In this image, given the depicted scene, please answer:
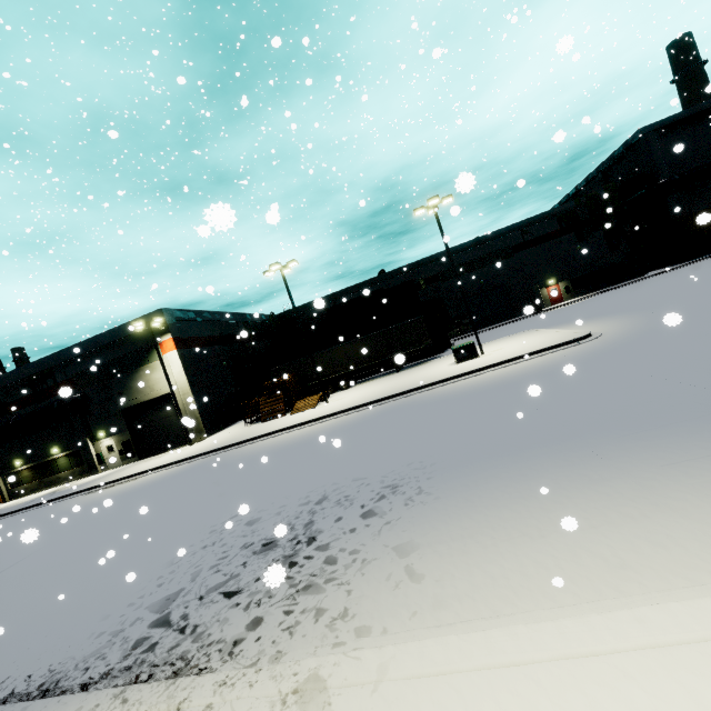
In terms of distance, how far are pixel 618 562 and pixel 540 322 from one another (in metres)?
31.2

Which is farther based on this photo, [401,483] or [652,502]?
[401,483]

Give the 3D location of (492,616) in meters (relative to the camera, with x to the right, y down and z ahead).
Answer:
(1.50, 2.85, 3.89)

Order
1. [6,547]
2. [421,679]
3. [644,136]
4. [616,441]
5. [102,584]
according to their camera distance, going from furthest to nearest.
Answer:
1. [644,136]
2. [6,547]
3. [102,584]
4. [616,441]
5. [421,679]

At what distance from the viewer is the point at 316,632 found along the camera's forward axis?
4.53 meters

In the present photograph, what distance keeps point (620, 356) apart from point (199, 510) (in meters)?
15.0

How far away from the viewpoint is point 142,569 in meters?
8.29

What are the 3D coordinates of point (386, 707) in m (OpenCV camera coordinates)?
(0.26, 3.02, 3.05)

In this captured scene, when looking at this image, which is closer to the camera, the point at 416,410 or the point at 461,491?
the point at 461,491

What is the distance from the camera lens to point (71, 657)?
229 inches

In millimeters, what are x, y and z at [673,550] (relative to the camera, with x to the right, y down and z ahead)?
(3518, 2155, 3930)

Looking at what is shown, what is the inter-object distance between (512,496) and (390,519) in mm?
2226

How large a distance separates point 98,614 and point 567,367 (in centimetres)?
926

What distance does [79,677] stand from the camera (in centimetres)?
524

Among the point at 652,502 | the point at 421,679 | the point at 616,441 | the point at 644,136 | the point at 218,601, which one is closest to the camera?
the point at 421,679

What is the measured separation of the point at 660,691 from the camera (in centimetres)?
251

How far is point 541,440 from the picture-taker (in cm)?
785

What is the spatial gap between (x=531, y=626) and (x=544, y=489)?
216 centimetres

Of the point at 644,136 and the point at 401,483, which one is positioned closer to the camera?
the point at 401,483

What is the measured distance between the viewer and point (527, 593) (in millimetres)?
4023

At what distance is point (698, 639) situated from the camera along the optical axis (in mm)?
2752

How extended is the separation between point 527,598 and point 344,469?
6837 mm

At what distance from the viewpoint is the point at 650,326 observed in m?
15.4
